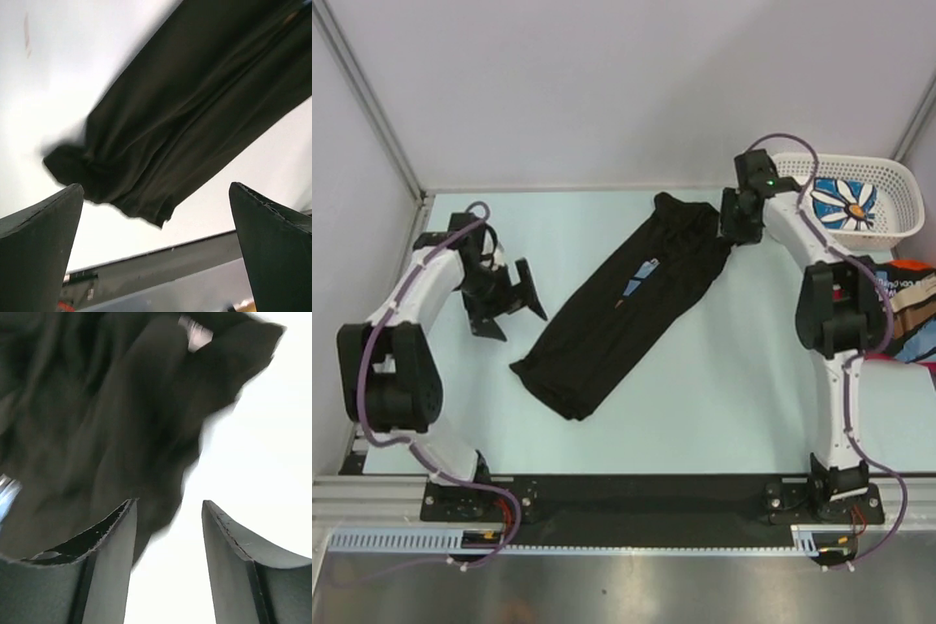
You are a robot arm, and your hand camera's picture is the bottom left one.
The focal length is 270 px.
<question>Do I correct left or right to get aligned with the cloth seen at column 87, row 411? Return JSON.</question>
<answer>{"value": "left"}</answer>
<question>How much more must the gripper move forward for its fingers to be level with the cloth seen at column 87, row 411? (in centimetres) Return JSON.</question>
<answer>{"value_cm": 8.6}</answer>
